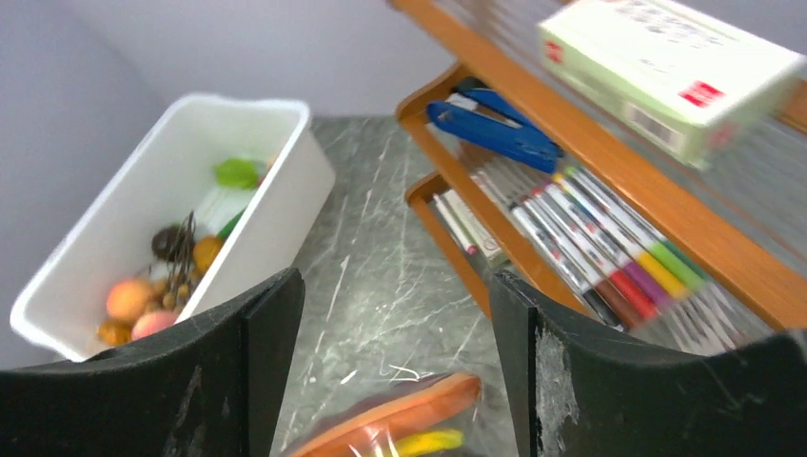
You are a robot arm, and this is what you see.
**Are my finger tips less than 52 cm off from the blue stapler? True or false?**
True

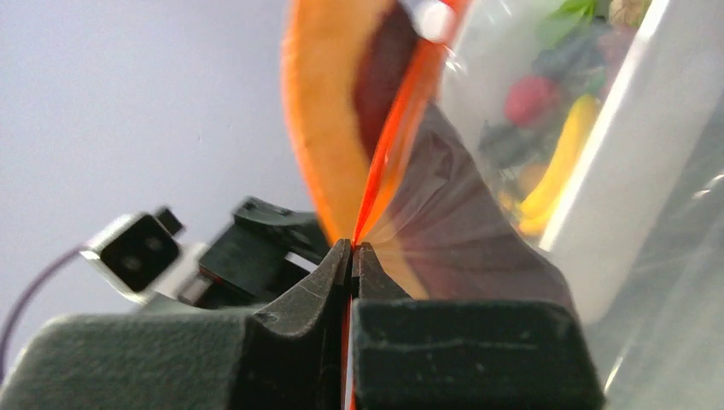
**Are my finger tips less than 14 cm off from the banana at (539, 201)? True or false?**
False

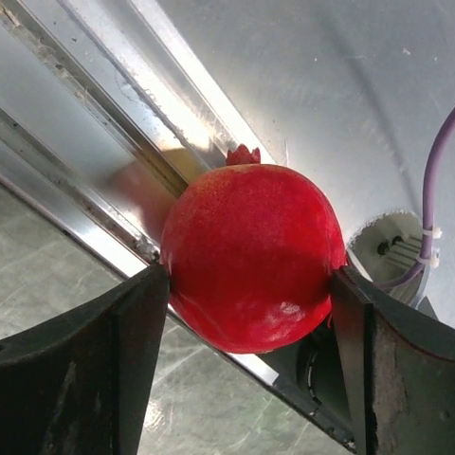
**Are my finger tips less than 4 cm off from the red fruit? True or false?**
True

